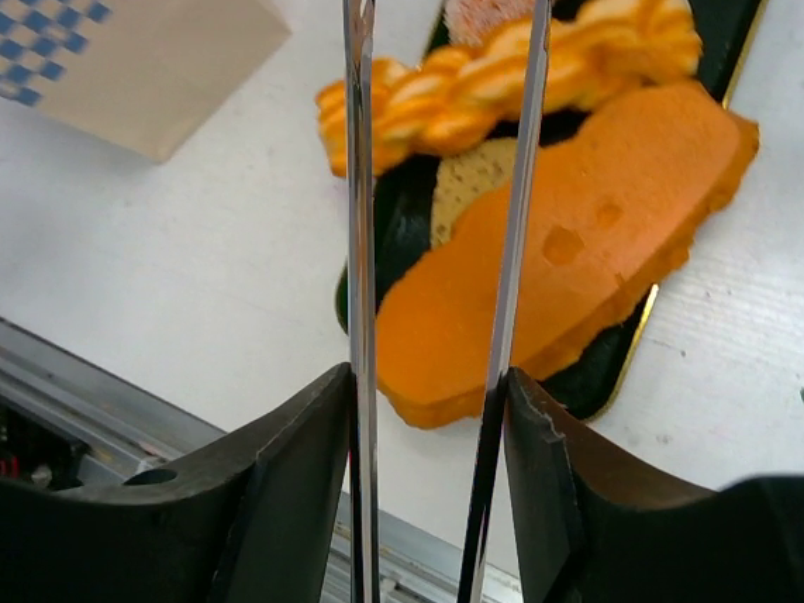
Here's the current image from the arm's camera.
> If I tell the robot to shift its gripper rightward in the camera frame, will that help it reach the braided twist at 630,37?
yes
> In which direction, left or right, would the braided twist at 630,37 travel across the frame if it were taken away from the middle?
right
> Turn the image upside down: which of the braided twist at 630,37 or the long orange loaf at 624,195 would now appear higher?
the long orange loaf
